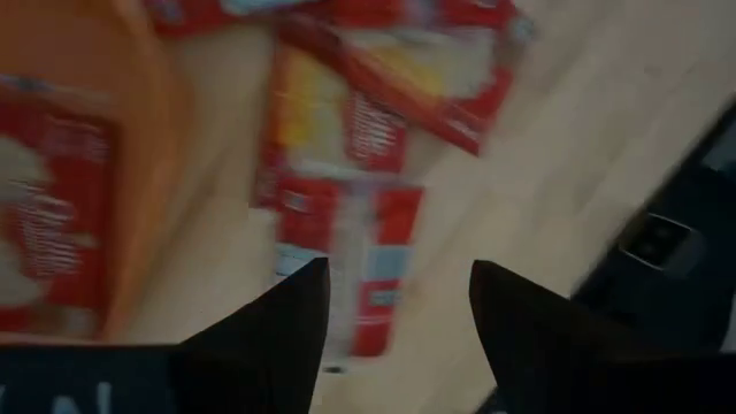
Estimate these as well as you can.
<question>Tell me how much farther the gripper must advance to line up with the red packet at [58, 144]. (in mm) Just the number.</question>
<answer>126</answer>
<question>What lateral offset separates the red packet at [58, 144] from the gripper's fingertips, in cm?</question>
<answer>left by 19.9</answer>
